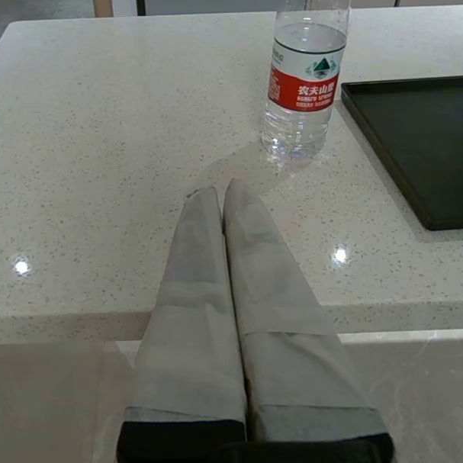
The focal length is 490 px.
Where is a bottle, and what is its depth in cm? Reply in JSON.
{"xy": [312, 20], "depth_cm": 39.9}
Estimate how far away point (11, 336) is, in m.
0.39
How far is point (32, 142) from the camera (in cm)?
54.0
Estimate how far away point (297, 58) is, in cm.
42.0
